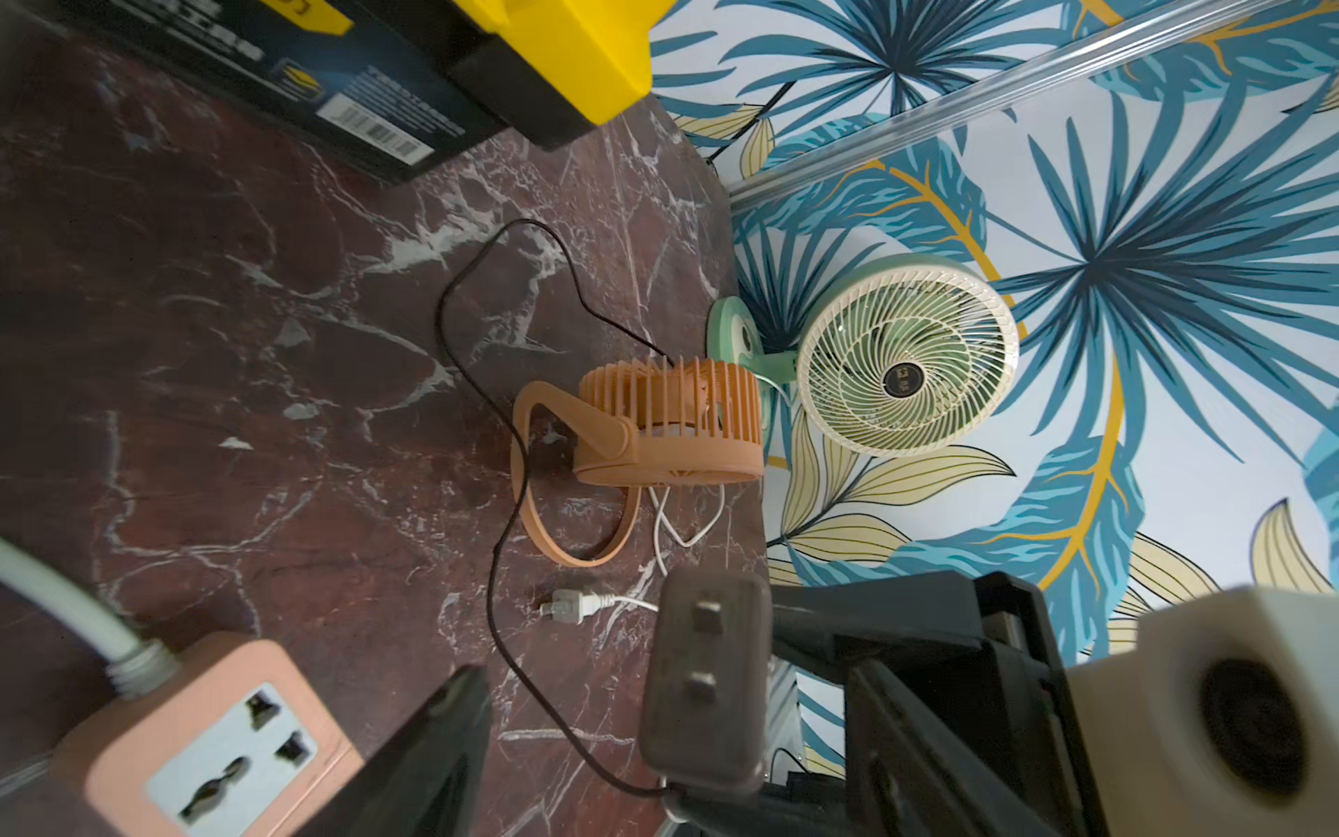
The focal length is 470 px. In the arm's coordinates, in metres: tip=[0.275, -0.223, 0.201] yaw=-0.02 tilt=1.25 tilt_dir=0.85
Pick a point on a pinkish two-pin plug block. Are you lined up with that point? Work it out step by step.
Pinkish two-pin plug block: pixel (704, 682)
Where the gripper would land if it went straight down: (274, 647)
Error right in the picture ~ 0.010 m
Error up in the picture ~ -0.002 m
Picture right, in the arm's axes = (cos(yaw), sin(yaw)) = (cos(-0.02), sin(-0.02)) = (1.000, -0.020)
Picture up, in the arm's axes = (-sin(yaw), cos(yaw)) = (0.020, 1.000)
Move = error right * picture right + error up * picture up = 0.010 * (1.000, -0.020) + (-0.002) * (0.020, 1.000) = (0.010, -0.002) m
Target = tip + move = (0.275, -0.223) + (0.010, -0.002) = (0.285, -0.225) m
Distance to move = sqrt(0.010**2 + (-0.002)**2) = 0.010 m
Lined up (within 0.02 m)? 0.010 < 0.02, so yes
